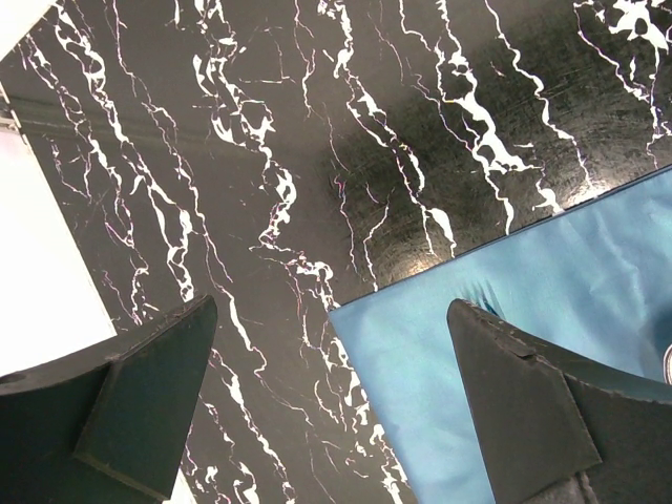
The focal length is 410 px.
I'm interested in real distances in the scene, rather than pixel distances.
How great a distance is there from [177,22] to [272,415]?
350 mm

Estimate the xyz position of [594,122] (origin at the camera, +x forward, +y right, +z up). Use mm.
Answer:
(250, 159, 83)

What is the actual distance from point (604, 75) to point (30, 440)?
1.014ft

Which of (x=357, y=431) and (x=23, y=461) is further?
(x=357, y=431)

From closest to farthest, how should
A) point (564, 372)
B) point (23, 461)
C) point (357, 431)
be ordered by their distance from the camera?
1. point (23, 461)
2. point (564, 372)
3. point (357, 431)

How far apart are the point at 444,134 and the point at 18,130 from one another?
1.431ft

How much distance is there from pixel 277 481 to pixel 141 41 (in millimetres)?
416

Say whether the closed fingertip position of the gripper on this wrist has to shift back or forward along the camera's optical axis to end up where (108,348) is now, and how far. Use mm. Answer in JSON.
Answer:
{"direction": "back", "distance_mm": 55}

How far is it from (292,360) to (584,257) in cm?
23.5

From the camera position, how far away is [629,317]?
10.14 inches

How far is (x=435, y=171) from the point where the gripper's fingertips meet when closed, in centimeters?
17.4

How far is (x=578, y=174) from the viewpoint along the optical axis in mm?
258

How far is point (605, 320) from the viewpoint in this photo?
263 millimetres

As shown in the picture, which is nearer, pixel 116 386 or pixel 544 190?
pixel 116 386

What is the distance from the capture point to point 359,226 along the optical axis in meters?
0.31

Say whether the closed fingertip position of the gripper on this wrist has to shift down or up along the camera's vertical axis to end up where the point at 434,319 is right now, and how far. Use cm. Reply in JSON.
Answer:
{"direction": "down", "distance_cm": 2.8}

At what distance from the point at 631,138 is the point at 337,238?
7.96 inches

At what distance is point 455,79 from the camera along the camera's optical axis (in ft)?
0.90

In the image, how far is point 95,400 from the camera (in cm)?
7.7

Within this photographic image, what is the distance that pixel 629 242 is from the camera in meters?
0.25

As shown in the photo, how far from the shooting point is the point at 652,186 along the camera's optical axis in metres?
0.24

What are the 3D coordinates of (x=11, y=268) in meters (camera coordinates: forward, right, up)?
(0.412, -0.332, -0.013)

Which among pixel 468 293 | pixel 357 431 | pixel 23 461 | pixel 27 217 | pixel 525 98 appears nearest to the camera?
pixel 23 461

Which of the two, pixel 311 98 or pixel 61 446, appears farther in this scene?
pixel 311 98

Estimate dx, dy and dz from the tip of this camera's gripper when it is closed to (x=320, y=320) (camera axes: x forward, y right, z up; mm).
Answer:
(188, -12, -34)

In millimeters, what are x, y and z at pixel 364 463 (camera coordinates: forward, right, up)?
(345, 23, -176)

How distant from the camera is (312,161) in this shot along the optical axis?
31.8 cm
